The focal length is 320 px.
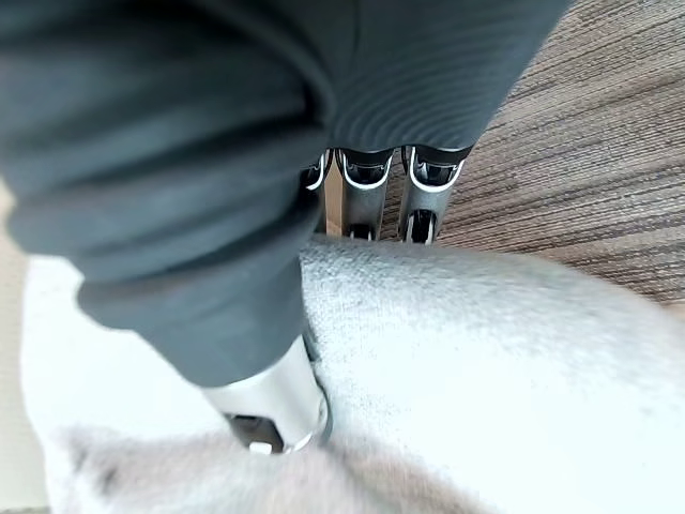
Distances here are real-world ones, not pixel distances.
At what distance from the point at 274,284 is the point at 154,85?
3.5cm

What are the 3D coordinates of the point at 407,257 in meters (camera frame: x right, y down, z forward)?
(0.020, -0.003, 0.086)

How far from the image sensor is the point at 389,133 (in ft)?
0.252

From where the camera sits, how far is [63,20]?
1.35 inches

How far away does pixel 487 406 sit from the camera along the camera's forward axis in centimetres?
7.7

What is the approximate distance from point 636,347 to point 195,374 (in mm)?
95

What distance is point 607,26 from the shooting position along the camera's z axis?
0.342 meters

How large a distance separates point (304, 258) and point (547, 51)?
1.497 ft

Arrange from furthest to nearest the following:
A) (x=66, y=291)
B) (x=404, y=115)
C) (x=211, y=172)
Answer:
1. (x=66, y=291)
2. (x=404, y=115)
3. (x=211, y=172)

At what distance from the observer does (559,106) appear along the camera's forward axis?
0.346 m

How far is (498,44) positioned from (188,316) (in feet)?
0.240

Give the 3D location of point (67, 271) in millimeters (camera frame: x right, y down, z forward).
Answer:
(-78, 0, 94)

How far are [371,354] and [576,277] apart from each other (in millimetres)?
57

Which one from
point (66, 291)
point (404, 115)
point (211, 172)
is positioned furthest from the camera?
point (66, 291)

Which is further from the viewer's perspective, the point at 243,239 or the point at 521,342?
the point at 521,342

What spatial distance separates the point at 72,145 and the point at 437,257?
3.05 inches

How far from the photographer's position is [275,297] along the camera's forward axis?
6.2 centimetres

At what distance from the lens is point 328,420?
0.087 metres

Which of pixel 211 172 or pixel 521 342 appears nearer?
pixel 211 172

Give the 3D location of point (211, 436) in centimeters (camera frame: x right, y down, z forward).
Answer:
(-3.5, 4.8, 9.3)

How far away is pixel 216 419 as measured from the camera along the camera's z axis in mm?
94

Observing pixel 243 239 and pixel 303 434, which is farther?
pixel 303 434

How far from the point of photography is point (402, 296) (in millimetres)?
82
